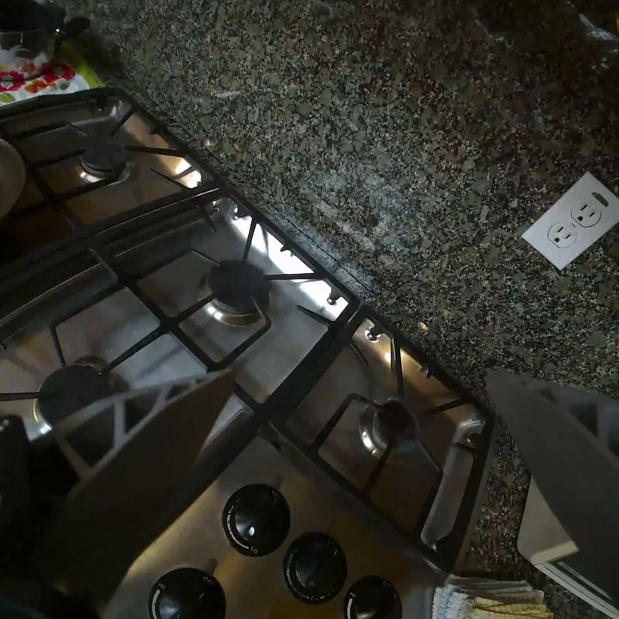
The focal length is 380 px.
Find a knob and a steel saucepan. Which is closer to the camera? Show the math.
Knob: pixel (313, 558), depth ≈ 34.2 cm
Steel saucepan: pixel (37, 23), depth ≈ 54.1 cm
Depths: 34.2 < 54.1
Answer: knob
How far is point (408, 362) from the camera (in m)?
0.57
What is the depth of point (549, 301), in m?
0.50
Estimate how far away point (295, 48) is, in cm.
50.8
